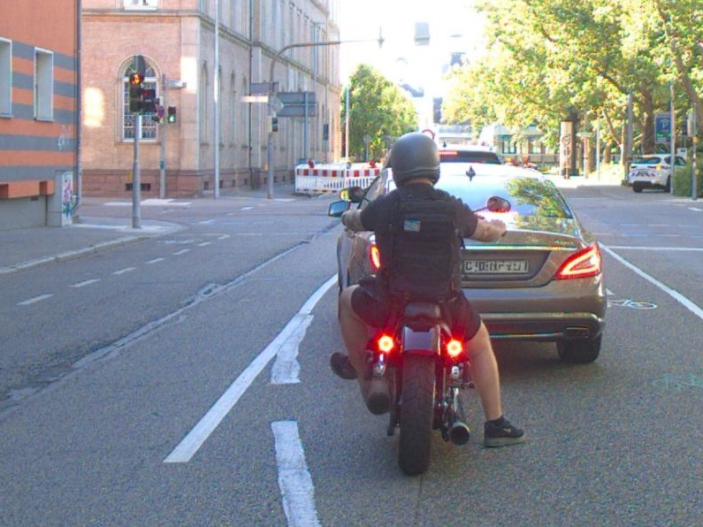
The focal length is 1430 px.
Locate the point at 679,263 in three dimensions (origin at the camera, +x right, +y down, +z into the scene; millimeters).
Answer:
(4834, 15, 20804)

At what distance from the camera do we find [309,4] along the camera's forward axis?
7965cm

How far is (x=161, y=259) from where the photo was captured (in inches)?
862

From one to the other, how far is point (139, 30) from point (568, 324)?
40731 millimetres

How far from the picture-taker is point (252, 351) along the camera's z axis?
11.7 m

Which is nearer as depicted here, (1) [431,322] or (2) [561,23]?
(1) [431,322]

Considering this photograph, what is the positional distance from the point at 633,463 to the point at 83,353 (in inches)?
233

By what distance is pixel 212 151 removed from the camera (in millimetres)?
51819

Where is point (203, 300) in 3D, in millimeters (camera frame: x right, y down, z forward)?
(-1603, 369, 15922)

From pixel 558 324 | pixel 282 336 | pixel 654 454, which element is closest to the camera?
pixel 654 454

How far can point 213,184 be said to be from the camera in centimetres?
5160

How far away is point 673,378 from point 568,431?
7.05 ft

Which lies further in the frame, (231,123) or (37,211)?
(231,123)

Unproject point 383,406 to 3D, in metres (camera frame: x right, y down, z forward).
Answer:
(0.15, 0.64, 6.80)

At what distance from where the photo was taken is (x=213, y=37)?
169 feet

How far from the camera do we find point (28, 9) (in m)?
28.2

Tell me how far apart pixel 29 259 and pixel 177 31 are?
28047 millimetres

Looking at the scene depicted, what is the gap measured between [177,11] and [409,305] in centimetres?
4246

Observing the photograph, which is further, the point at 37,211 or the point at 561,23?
the point at 561,23

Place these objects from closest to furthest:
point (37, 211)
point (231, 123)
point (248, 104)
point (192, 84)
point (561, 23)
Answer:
point (37, 211) → point (192, 84) → point (231, 123) → point (248, 104) → point (561, 23)

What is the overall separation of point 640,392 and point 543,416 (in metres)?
1.17

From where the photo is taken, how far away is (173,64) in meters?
48.6

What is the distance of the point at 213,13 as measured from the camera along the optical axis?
5159 centimetres
